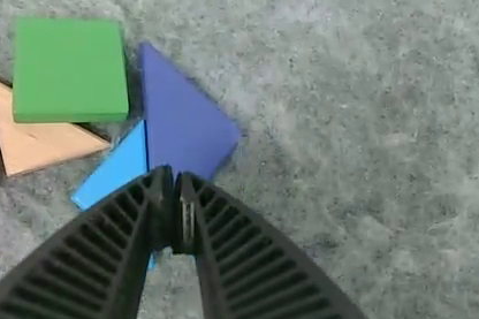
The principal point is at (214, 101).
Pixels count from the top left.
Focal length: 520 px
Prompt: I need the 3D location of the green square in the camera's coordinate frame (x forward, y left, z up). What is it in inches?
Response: (6.6, 1.8, 0.3)

